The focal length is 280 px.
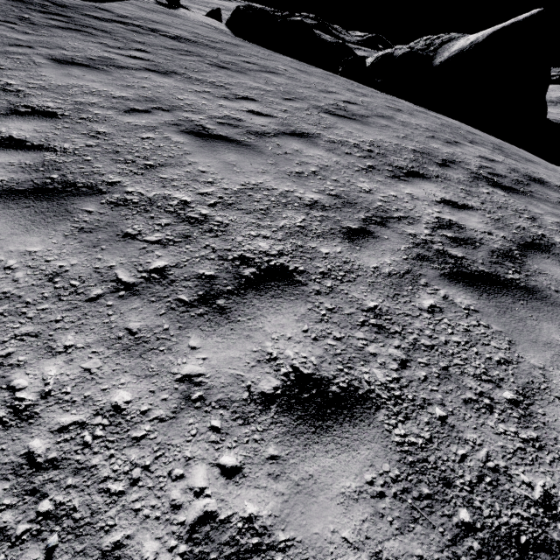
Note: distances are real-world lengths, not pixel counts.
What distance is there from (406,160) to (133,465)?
6.15 m

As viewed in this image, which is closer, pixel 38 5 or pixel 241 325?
pixel 241 325

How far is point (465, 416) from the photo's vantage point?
5.84 feet

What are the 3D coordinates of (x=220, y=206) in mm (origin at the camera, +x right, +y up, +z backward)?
(-631, 790, -2992)

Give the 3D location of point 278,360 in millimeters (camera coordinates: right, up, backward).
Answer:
(-9, -520, -1818)

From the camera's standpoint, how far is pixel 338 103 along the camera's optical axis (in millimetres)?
7988

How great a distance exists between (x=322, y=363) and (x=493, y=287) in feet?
7.28

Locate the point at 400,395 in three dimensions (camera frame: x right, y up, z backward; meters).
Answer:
(0.77, -0.75, -1.80)

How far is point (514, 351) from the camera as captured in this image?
2.28m

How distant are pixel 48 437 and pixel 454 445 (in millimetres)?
2134

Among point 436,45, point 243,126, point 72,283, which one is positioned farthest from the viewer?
point 436,45

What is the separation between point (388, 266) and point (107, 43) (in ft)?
32.4

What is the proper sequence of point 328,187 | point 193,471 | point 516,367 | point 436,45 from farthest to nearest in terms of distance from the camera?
1. point 436,45
2. point 328,187
3. point 516,367
4. point 193,471

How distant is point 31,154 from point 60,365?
9.06 feet

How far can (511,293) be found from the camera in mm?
2867

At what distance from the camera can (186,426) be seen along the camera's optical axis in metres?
1.44

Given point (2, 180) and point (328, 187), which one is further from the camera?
point (328, 187)

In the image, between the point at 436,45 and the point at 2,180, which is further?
the point at 436,45

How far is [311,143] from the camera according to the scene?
5027 millimetres

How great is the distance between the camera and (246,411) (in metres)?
1.55

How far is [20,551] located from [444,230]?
14.2 feet

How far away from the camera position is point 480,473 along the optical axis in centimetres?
155

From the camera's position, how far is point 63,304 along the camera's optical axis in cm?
181
